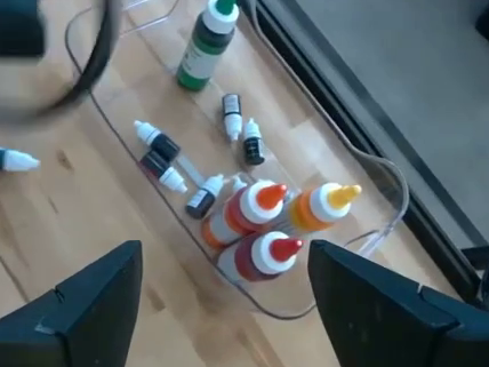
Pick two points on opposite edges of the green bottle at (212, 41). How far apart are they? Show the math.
Physical span: about 3.5 cm
Edges: (192, 31), (227, 49)
Apparent span = sqrt((227 - 192)^2 + (49 - 31)^2) = 39 px
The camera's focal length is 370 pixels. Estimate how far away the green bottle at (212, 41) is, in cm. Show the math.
Distance from the camera = focal length * physical span / apparent span = 370 * 3.5 / 39 = 33.2 cm
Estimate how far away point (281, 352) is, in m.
0.333
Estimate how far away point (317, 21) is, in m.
1.778
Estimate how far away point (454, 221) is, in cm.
166.9
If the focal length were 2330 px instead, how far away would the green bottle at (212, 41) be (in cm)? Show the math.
Distance from the camera = focal length * physical span / apparent span = 2330 * 3.5 / 39 = 209.1 cm
